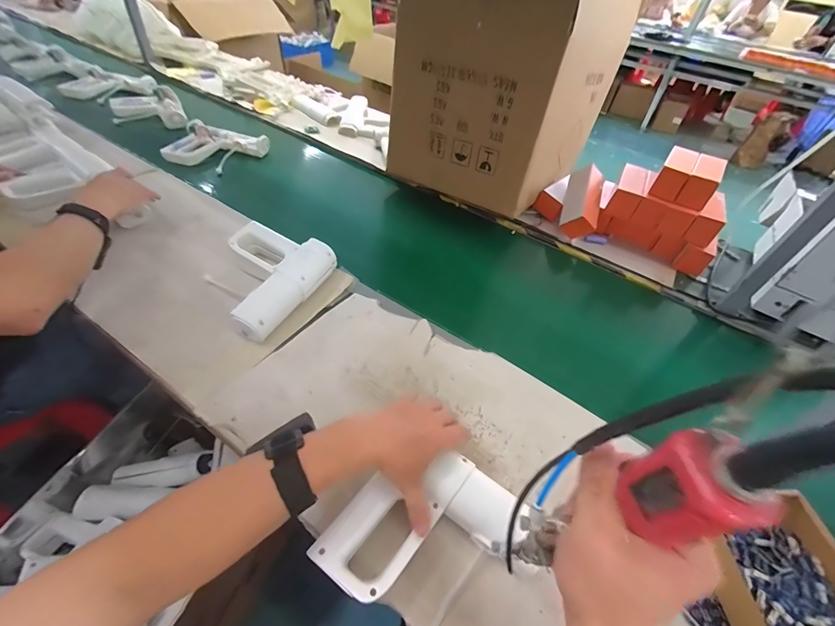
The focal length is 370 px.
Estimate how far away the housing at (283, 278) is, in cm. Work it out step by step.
Opposite edges: (259, 224), (259, 343)
True span ≈ 21.5 cm
Apparent span = 343 − 224 = 119 px
Depth = focal length × true span / apparent span = 370 × 21.5 / 119 = 66.8 cm
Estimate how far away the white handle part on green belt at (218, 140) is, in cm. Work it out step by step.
Opposite edges: (160, 152), (269, 141)
True span ≈ 31.2 cm
Apparent span = √((269 − 160)² + (152 − 141)²) = 110 px
Depth = focal length × true span / apparent span = 370 × 31.2 / 110 = 104.9 cm
